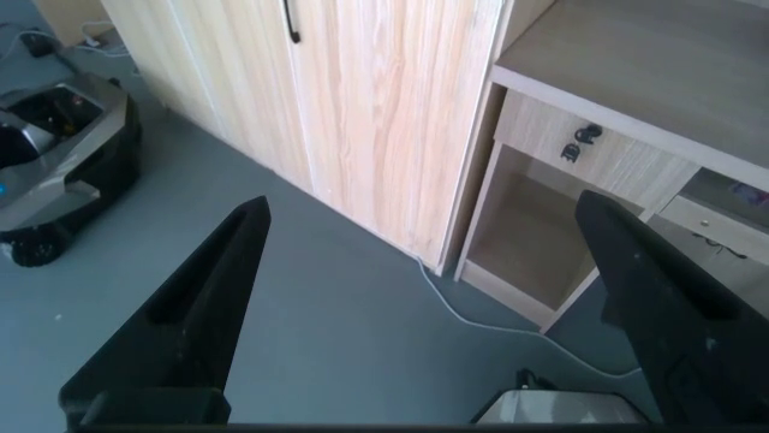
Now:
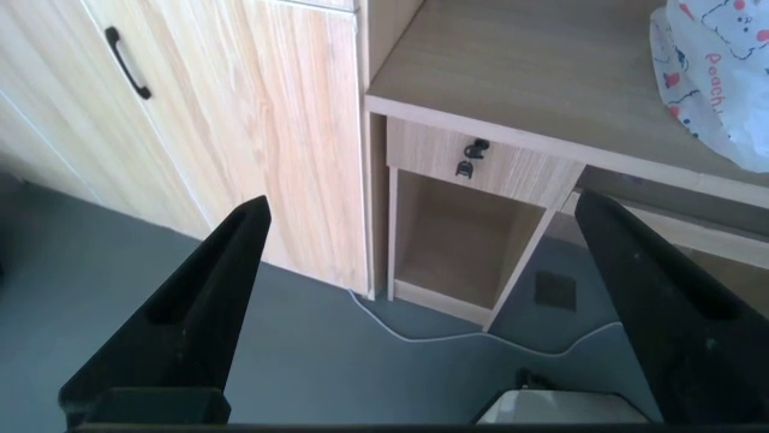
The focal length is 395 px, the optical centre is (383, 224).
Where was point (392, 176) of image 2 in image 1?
[495, 150]
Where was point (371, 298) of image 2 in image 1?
[438, 274]
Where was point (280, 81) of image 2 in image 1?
[418, 41]
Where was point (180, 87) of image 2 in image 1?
[328, 36]
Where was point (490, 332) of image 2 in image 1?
[547, 335]
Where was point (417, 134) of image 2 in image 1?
[533, 110]
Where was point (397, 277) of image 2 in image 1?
[469, 257]
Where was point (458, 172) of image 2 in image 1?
[563, 154]
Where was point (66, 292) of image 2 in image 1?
[180, 205]
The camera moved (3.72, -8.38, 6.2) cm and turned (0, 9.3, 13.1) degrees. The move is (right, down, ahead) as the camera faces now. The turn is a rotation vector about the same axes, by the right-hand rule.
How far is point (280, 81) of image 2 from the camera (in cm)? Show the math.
Same point in image 1: (418, 41)
Lens distortion: small
Corrected for the turn = (418, 41) rotated by (0, -9.3, -13.1) degrees = (312, 44)
Parallax in y = 44 - 81 = -37 px
Pixels from centre = 44 - 224 = -180 px
Depth = (focal length × move down - pixels from centre × move ahead) / parallax = (395 × (-8.38) - (-180) × 6.2) / (-37) = (-3310.1 - (-1116)) / (-37) = -2194.1 / (-37) = 59.3 cm
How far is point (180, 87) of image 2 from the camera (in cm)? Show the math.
Same point in image 1: (328, 36)
Lens distortion: small
Corrected for the turn = (328, 36) rotated by (0, -9.3, -13.1) degrees = (217, 53)
Parallax in x = 217 - 180 = 37 px
Pixels from centre = 217 - 383 = -166 px
Depth = (focal length × move right - pixels from centre × move ahead) / parallax = (395 × 3.72 - (-166) × 6.2) / 37 = (1469.4 - (-1029.2)) / 37 = 2498.6 / 37 = 67.5 cm
